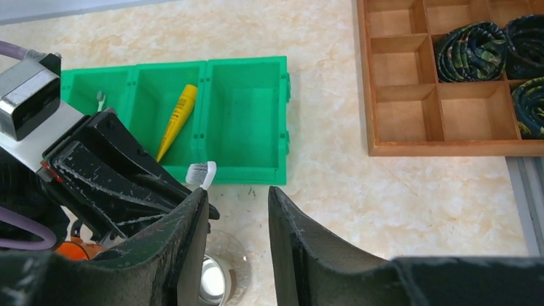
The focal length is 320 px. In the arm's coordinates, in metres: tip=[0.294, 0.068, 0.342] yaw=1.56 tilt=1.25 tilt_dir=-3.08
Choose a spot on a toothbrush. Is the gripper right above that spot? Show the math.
Toothbrush: pixel (202, 170)
Going straight down, the gripper lands at: (287, 246)
Error right in the picture ~ -0.035 m
Error up in the picture ~ 0.029 m
Picture right, in the arm's axes = (cos(yaw), sin(yaw)) = (cos(1.56), sin(1.56)) = (0.011, 1.000)
Picture up, in the arm's axes = (-sin(yaw), cos(yaw)) = (-1.000, 0.011)
Move = error right * picture right + error up * picture up = -0.035 * (0.011, 1.000) + 0.029 * (-1.000, 0.011) = (-0.029, -0.035) m
Target = tip + move = (0.294, 0.068) + (-0.029, -0.035) = (0.265, 0.033) m
Length of the move = sqrt((-0.029)**2 + (-0.035)**2) = 0.045 m
Lined up (within 0.02 m)? 0.045 >= 0.02, so no
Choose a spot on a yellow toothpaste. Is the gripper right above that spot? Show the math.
Yellow toothpaste: pixel (185, 106)
Going straight down, the gripper lands at: (287, 246)
Error right in the picture ~ -0.153 m
Error up in the picture ~ 0.217 m
Picture right, in the arm's axes = (cos(yaw), sin(yaw)) = (cos(1.56), sin(1.56)) = (0.011, 1.000)
Picture up, in the arm's axes = (-sin(yaw), cos(yaw)) = (-1.000, 0.011)
Move = error right * picture right + error up * picture up = -0.153 * (0.011, 1.000) + 0.217 * (-1.000, 0.011) = (-0.219, -0.151) m
Target = tip + move = (0.294, 0.068) + (-0.219, -0.151) = (0.075, -0.083) m
Length of the move = sqrt((-0.219)**2 + (-0.151)**2) = 0.266 m
Lined up (within 0.02 m)? 0.266 >= 0.02, so no
